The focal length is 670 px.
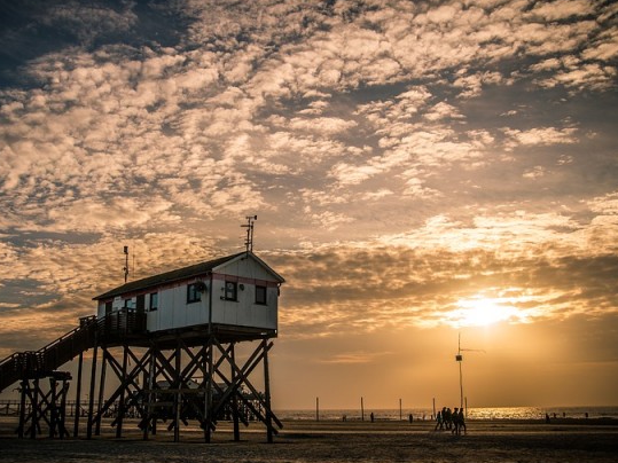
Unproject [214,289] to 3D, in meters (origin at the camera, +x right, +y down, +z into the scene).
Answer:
(-5.09, 3.16, 35.82)

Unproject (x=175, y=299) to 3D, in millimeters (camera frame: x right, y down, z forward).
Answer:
(-7666, 3960, 38031)

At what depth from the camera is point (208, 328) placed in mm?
35878

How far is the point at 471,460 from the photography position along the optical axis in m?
26.0

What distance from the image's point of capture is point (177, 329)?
37.8 metres

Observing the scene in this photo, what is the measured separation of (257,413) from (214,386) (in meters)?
4.69

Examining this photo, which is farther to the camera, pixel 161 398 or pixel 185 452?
pixel 161 398

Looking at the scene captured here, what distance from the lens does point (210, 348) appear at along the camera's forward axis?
3570 centimetres

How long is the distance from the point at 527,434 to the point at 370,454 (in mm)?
26947

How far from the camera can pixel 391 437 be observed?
46.1 meters

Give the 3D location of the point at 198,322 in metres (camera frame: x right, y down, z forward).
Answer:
(-6.01, 5.00, 36.12)

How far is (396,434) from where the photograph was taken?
50410 millimetres

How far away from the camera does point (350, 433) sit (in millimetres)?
51558

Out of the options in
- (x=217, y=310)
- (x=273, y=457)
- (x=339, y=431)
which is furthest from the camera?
(x=339, y=431)

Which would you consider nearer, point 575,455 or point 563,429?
point 575,455

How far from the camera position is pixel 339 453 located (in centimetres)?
2824

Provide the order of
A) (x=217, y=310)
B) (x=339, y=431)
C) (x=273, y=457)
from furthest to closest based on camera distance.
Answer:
(x=339, y=431) → (x=217, y=310) → (x=273, y=457)

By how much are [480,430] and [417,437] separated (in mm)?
18175

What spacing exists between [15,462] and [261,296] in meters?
18.8

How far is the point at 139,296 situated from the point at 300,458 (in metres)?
20.1

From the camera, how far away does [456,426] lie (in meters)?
53.9

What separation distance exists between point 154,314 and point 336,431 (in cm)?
2377

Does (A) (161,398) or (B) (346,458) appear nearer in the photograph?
(B) (346,458)
